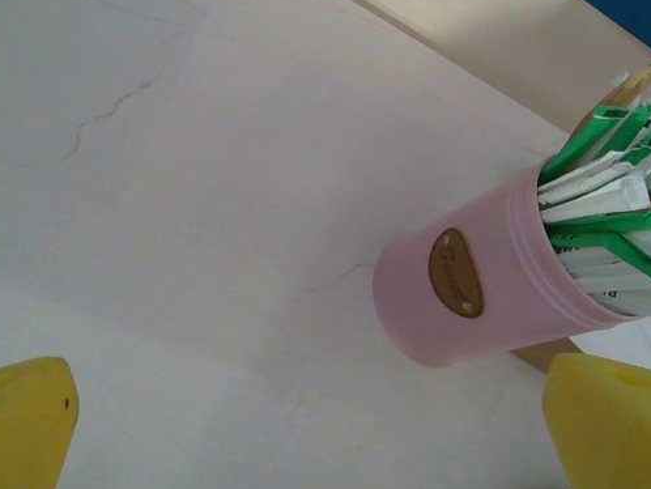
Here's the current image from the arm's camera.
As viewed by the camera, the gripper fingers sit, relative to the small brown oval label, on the left.
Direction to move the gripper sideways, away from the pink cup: left.
